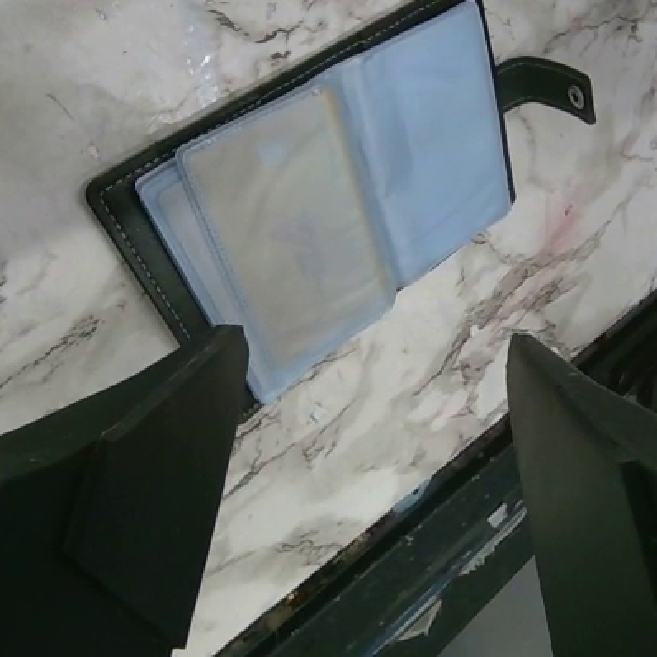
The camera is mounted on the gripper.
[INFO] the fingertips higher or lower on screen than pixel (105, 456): Higher.
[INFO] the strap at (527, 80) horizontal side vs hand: Right.
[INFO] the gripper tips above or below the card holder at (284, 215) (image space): Below.
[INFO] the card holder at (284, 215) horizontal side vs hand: Left.
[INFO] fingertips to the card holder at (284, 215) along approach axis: 7cm.
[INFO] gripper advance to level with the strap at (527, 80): 16cm.
